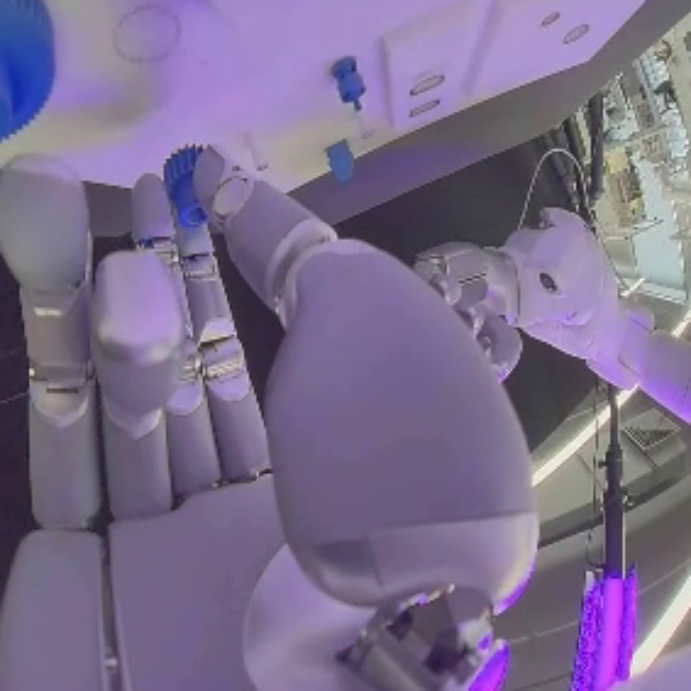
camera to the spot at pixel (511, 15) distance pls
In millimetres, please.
Roughly 130 millimetres.

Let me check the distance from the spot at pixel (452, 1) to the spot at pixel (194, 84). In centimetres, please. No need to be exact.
About 13 centimetres apart.

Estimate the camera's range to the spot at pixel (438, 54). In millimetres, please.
Estimated at 152 millimetres.

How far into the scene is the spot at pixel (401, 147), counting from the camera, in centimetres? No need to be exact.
It's about 34 centimetres away.

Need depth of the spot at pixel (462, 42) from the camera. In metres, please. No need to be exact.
Close to 0.15 metres.

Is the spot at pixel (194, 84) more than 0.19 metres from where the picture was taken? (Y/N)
N.

